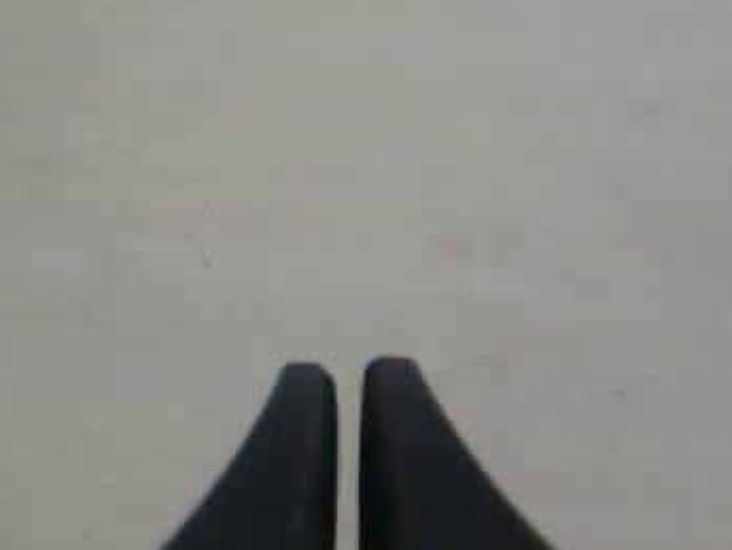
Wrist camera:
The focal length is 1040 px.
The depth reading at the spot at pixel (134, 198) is 0.418 metres.
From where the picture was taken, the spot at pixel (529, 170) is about 0.426 metres away.
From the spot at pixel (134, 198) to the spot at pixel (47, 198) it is 0.035 metres.
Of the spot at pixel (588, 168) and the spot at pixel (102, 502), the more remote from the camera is the spot at pixel (588, 168).
